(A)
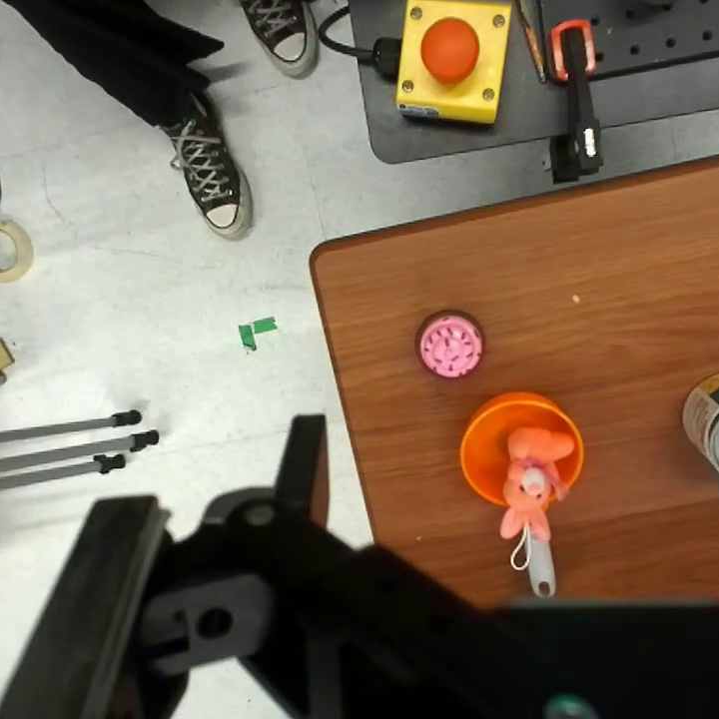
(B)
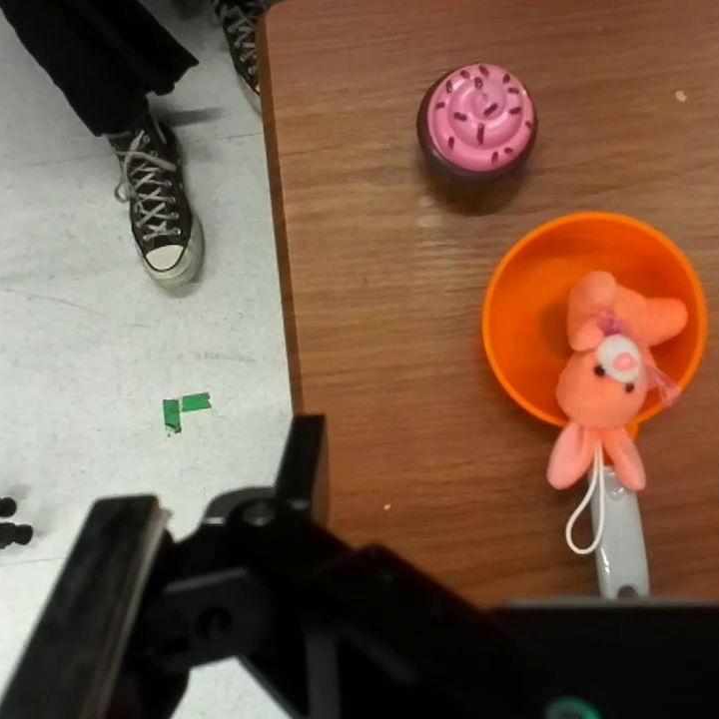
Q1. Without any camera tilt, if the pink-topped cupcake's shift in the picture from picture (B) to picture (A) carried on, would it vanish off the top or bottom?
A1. bottom

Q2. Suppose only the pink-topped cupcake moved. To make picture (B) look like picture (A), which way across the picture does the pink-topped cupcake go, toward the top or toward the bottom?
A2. toward the bottom

